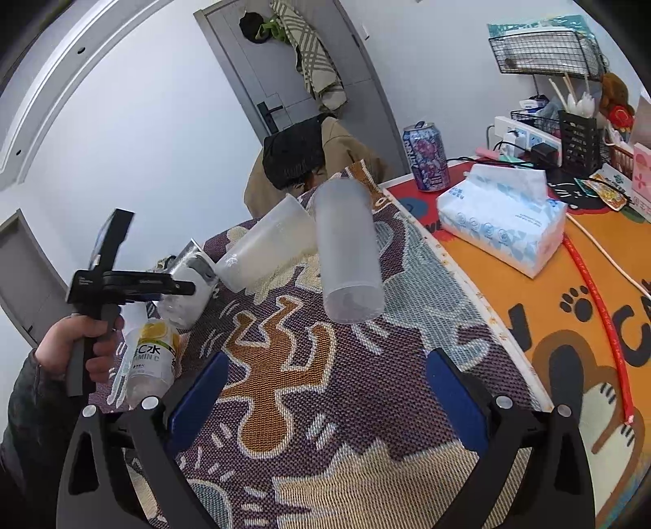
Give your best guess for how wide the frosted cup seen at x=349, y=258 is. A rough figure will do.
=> I'd put it at 6 cm.
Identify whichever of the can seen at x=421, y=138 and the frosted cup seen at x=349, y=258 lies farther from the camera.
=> The can, it's more distant.
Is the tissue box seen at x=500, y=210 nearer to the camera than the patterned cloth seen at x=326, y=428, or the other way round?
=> It looks like the patterned cloth is nearer.
